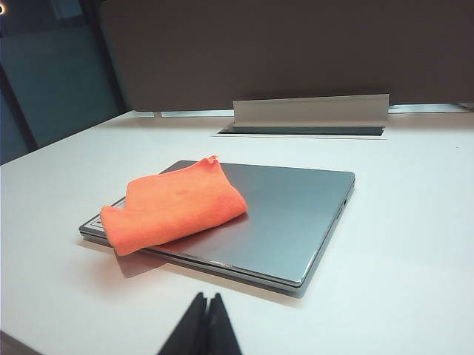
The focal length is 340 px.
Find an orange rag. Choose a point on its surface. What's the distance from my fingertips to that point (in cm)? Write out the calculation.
Where the fingertips would meet: pixel (209, 307), depth ≈ 9.6 cm
Orange rag: pixel (170, 206), depth ≈ 41.9 cm
Forward = object depth − fingertip depth = 41.9 − 9.6 = 32.3 cm
Right of the fingertips ≈ -7.9 cm
Down from the fingertips ≈ 0.1 cm
Straight-line distance = √(forward² + right² + down²) = √(32.3² + (-7.9)² + 0.1²) = 33.3 cm
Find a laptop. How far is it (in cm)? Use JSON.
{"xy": [270, 248], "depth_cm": 35.3}
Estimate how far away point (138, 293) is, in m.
0.35
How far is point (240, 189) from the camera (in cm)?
48.2
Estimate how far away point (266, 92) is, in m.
0.84
